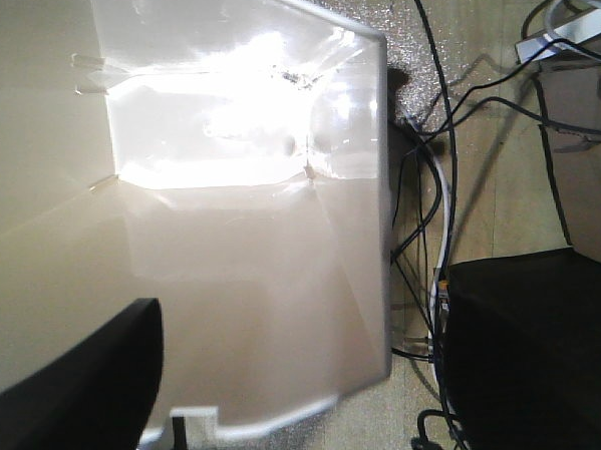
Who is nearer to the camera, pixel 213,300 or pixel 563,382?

Pixel 563,382, I think.

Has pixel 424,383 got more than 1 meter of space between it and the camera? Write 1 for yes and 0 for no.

0

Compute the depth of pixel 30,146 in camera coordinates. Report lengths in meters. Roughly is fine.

Approximately 0.44 meters.

